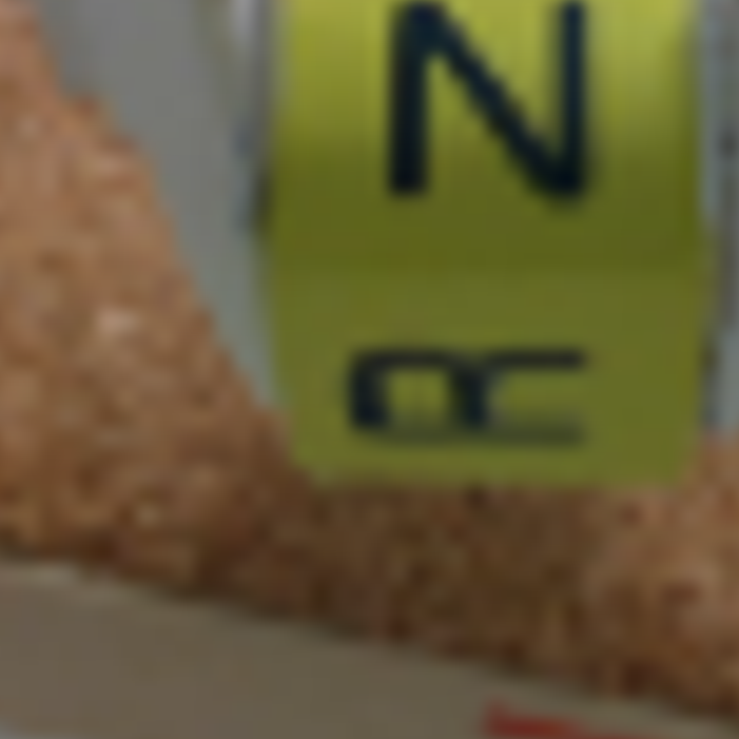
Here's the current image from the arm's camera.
Give me the depth of pixel 9,418. Measure in millimetres.
219 mm
How far is pixel 690,87 from where the picture was taken, in millimetres?
178 mm
What distance separates pixel 301,632 from the camera, in millimetres?
213 mm
Nearer to camera: pixel 87,690, or pixel 534,48?
Pixel 534,48
Checking: how far is pixel 87,690 from pixel 9,418, in millimetres?
33 mm
For this image, determine the depth of pixel 729,476. Measure in millimetres.
226 mm
Please tell me the depth of pixel 262,690 as seen from the camera. Measure in millimetres.
223 mm
